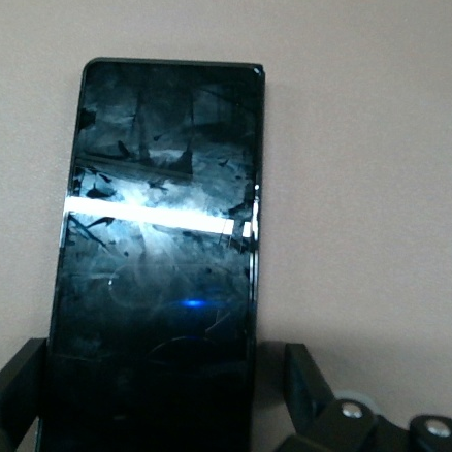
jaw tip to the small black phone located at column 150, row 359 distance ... 2.6 centimeters
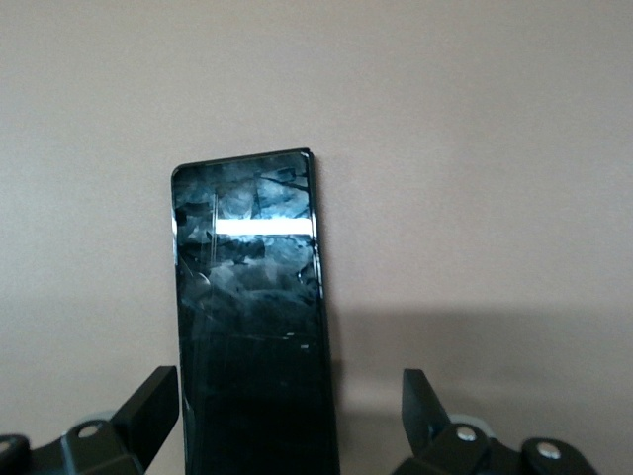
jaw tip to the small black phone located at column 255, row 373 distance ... 2.6 centimeters
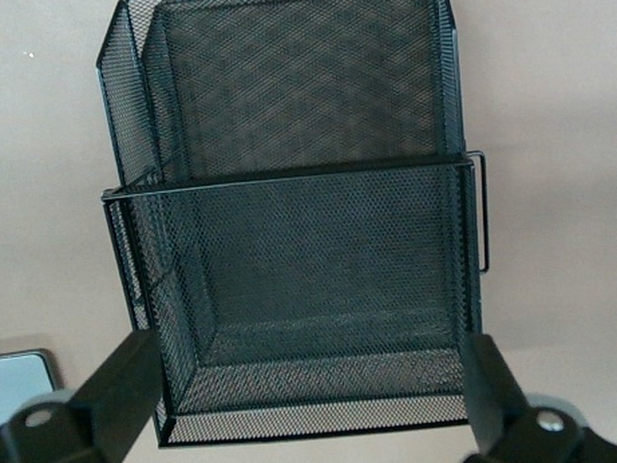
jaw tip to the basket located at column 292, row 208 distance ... 33.8 centimeters
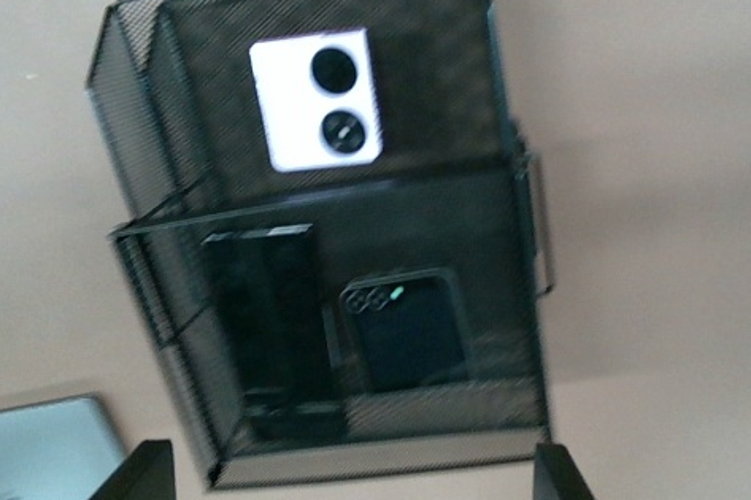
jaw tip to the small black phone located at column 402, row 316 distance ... 22.4 centimeters
